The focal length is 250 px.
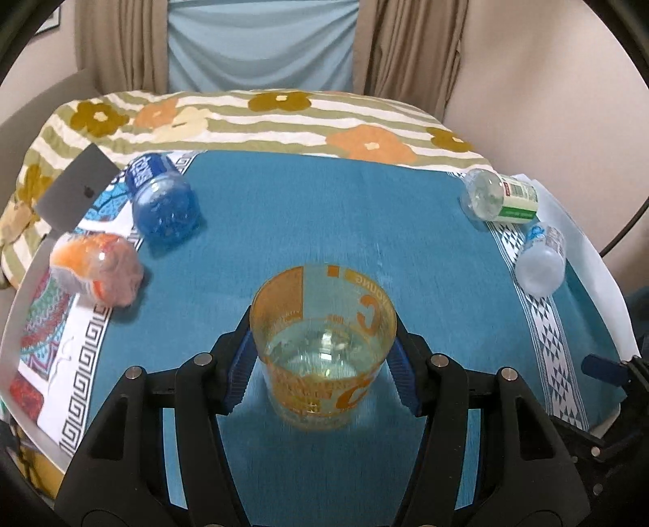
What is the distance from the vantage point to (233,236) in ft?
0.702

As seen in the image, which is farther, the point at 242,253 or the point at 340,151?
the point at 340,151

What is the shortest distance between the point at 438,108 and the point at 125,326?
151.8 centimetres

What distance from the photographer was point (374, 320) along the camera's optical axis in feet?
0.341

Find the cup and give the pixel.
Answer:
(323, 349)

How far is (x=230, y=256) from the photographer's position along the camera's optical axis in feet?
0.654

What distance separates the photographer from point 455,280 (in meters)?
0.205

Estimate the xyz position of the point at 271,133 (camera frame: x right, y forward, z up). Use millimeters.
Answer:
(-156, 705, 354)

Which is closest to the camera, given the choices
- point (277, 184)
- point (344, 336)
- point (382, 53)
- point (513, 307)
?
point (344, 336)

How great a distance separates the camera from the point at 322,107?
84.1cm

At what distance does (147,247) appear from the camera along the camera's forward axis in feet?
0.639

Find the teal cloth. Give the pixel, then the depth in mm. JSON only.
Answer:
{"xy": [304, 211], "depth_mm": 242}

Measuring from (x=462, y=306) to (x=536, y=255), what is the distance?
3.85 inches

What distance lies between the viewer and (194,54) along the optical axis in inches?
36.66

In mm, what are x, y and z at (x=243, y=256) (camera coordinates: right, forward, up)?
(-65, 201, -6)

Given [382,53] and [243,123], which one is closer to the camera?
[243,123]

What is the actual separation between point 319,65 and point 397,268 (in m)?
1.381

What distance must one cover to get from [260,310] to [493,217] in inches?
10.84

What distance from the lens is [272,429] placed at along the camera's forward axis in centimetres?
12.1
